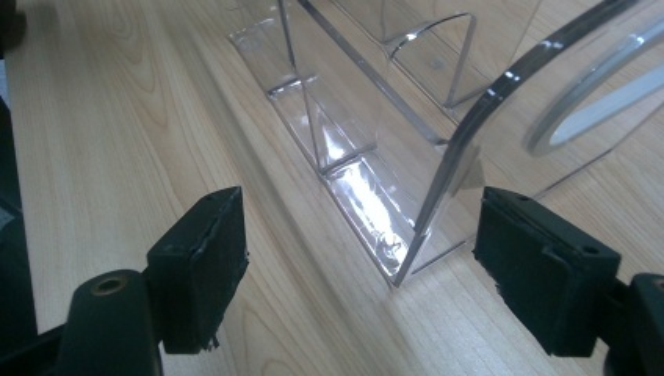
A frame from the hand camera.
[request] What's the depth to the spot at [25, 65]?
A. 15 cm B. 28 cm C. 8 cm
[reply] B. 28 cm
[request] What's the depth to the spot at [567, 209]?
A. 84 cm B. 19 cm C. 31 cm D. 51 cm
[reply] B. 19 cm
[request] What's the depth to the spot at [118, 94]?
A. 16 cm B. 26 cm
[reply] B. 26 cm
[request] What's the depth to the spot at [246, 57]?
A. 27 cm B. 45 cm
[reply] A. 27 cm
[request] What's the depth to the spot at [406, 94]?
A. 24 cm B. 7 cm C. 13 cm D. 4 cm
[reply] A. 24 cm
